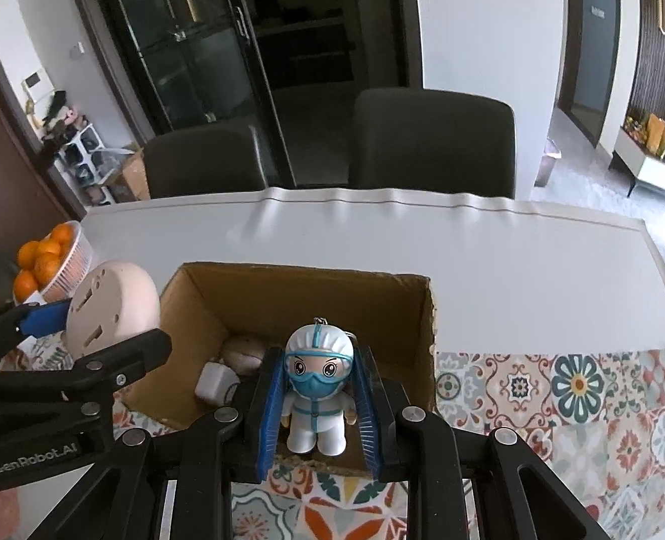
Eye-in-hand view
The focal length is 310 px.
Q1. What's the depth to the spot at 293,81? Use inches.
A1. Close to 113.4 inches.

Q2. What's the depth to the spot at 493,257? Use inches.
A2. Close to 16.5 inches.

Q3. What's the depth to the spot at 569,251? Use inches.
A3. Close to 15.8 inches.

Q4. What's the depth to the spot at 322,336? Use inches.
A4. Close to 4.2 inches.

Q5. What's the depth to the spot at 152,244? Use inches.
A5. Close to 21.8 inches.

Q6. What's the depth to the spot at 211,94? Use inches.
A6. Close to 53.7 inches.

